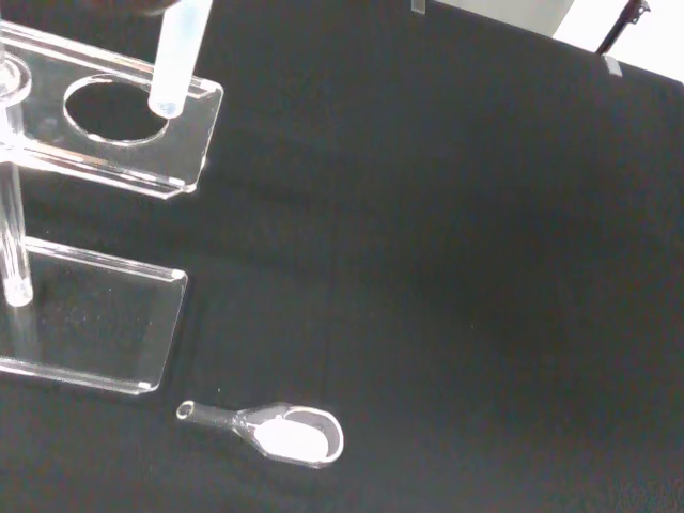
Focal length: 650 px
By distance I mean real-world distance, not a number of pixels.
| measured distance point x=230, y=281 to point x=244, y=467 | 141 mm |
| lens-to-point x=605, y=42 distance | 1123 mm |
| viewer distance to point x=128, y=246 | 484 mm |
